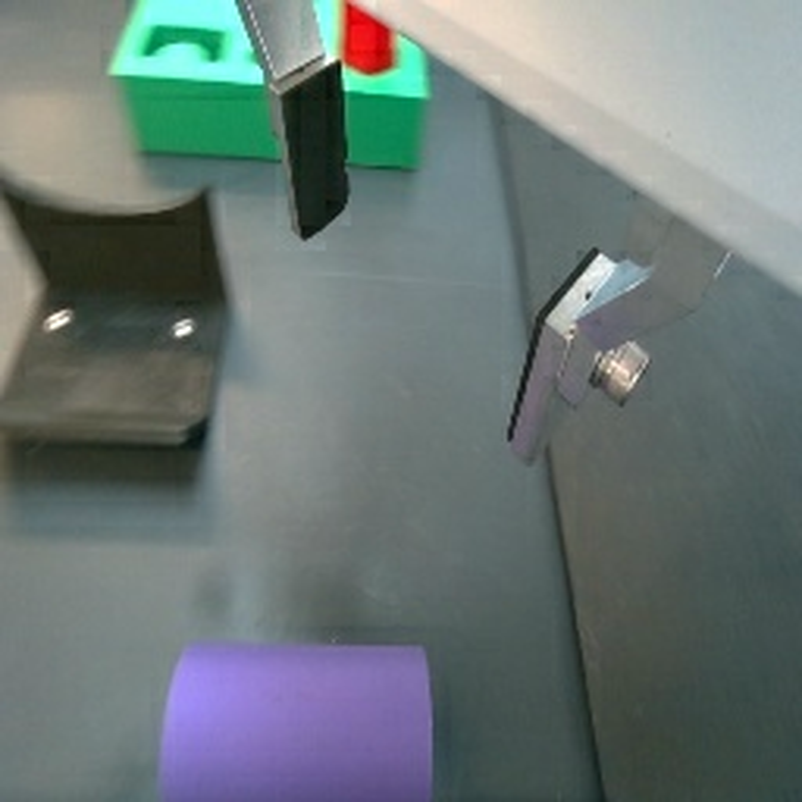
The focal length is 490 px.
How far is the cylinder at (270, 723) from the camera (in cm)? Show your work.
True size ≈ 9.9 cm
Edges: (164, 723), (430, 723)
Apparent size = 430 − 164 = 266 px
Distance from the camera = focal length × true size / apparent size = 490 × 9.9 / 266 = 18.2 cm
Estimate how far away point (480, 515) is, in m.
0.28
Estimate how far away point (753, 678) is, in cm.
19.1
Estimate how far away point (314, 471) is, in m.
0.28
